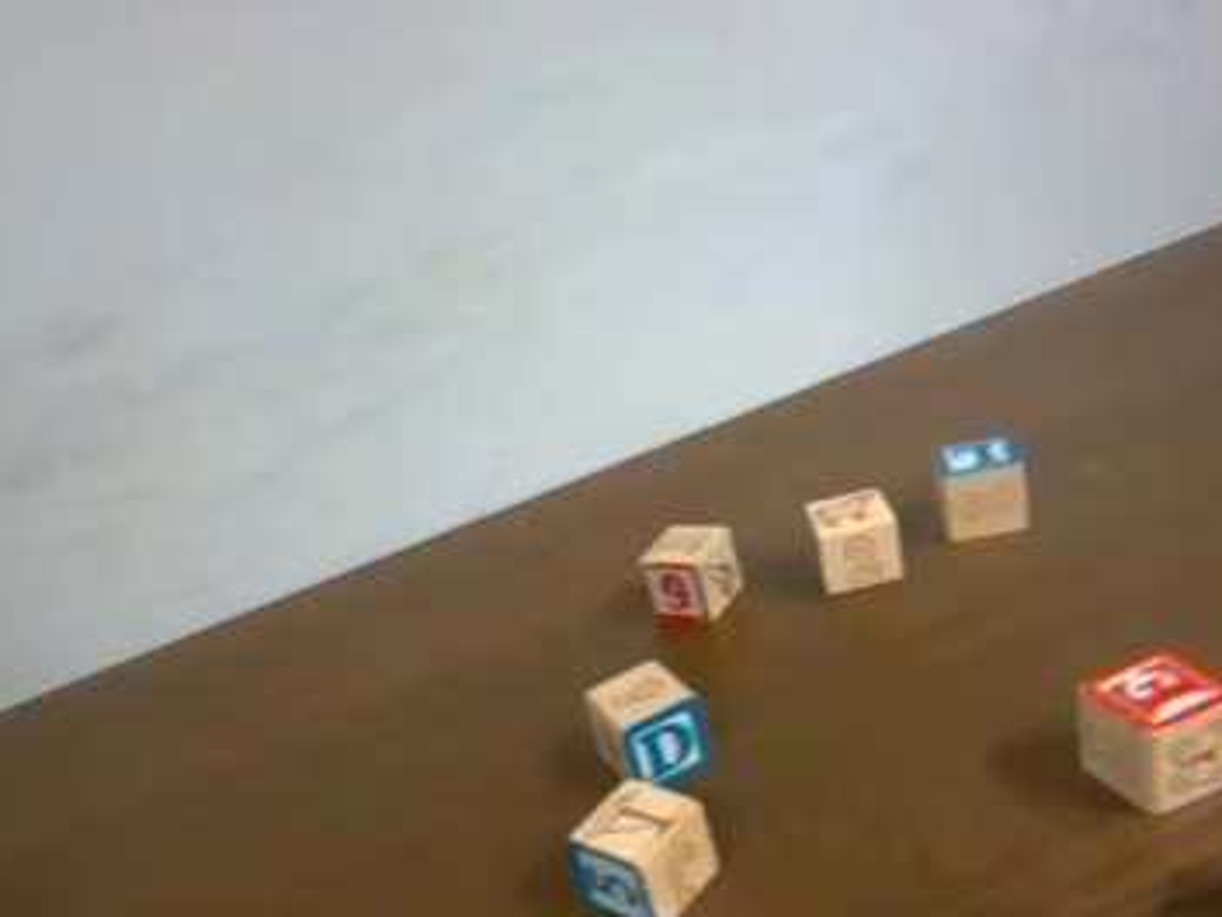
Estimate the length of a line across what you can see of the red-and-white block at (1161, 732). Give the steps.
Real size ≈ 4.6 cm
Edges: (1161, 651), (1161, 811)
Apparent size = 811 - 651 = 160 px
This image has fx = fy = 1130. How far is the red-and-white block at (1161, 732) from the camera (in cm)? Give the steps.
Distance = focal length · real size / apparent size = 1130 · 4.6 / 160 = 32.5 cm
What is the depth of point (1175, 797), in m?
0.32
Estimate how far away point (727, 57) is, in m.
0.58
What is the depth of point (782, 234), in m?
0.62
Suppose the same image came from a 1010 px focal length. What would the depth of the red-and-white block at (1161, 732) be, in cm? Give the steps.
Distance = focal length · real size / apparent size = 1010 · 4.6 / 160 = 29.0 cm
